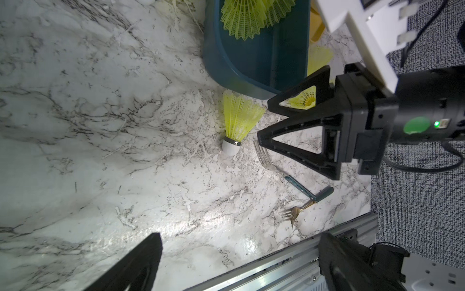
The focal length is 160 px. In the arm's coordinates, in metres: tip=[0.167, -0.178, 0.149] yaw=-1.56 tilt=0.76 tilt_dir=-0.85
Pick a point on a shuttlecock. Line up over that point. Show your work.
Shuttlecock: at (237, 123)
Going straight down, the gripper lands at: (173, 190)
Offset right in the picture ≈ 0.075 m
Offset up in the picture ≈ 0.082 m
Picture right, in the arm's axes = (cos(yaw), sin(yaw)) = (cos(-1.56), sin(-1.56)) = (0.011, -1.000)
Picture up, in the arm's axes = (-sin(yaw), cos(yaw)) = (1.000, 0.011)
Move = offset right × picture right + offset up × picture up = 0.075 × (0.011, -1.000) + 0.082 × (1.000, 0.011) = (0.083, -0.074) m
Goal = tip + move = (0.167, -0.178) + (0.083, -0.074) = (0.250, -0.252) m
Distance to move = √(0.083² + (-0.074)²) = 0.111 m
Lined up before moving (within 0.02 m)? 0.111 ≥ 0.02, so no
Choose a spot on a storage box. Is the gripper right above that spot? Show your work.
Storage box: at (213, 63)
Going straight down, the gripper lands at: (173, 190)
Offset right in the picture ≈ 0.040 m
Offset up in the picture ≈ 0.149 m
Picture right, in the arm's axes = (cos(yaw), sin(yaw)) = (cos(-1.56), sin(-1.56)) = (0.011, -1.000)
Picture up, in the arm's axes = (-sin(yaw), cos(yaw)) = (1.000, 0.011)
Move = offset right × picture right + offset up × picture up = 0.040 × (0.011, -1.000) + 0.149 × (1.000, 0.011) = (0.149, -0.038) m
Goal = tip + move = (0.167, -0.178) + (0.149, -0.038) = (0.316, -0.216) m
Distance to move = √(0.149² + (-0.038)²) = 0.154 m
Lined up (within 0.02 m)? 0.154 ≥ 0.02, so no
